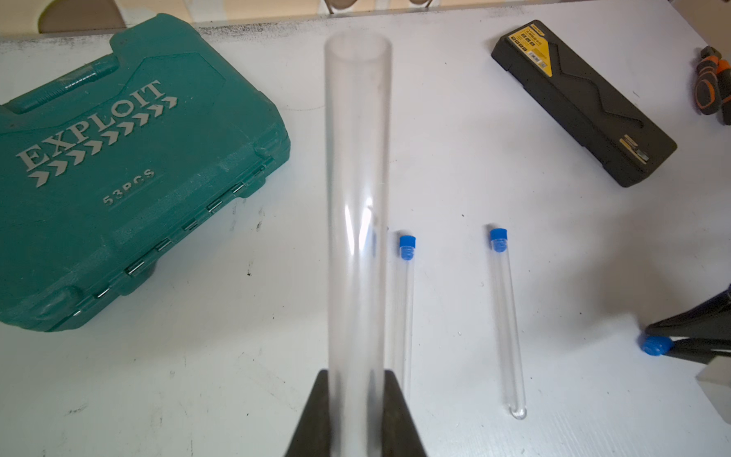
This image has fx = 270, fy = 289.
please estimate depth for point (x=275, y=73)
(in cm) around 33.6 centimetres
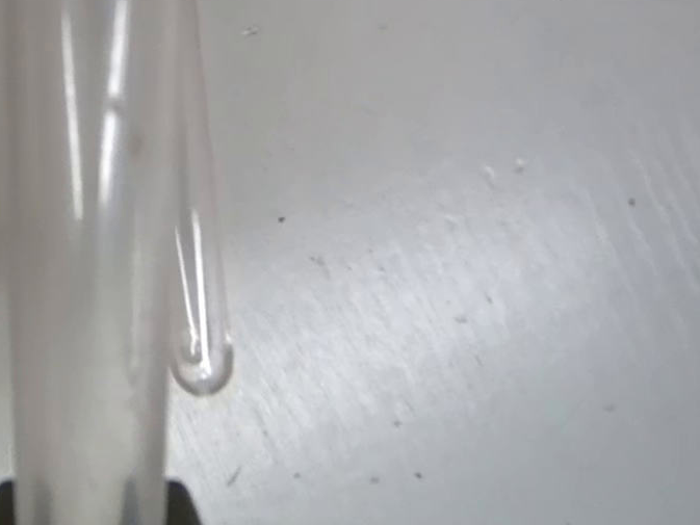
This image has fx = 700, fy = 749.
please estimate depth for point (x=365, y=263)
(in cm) around 16.2 centimetres
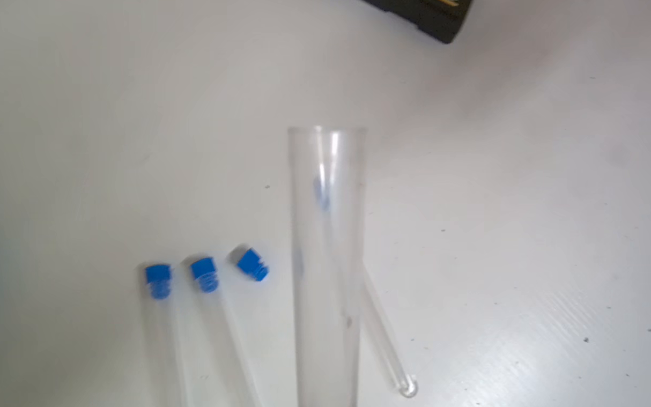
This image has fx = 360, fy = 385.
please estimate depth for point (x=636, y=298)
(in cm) around 29.2 centimetres
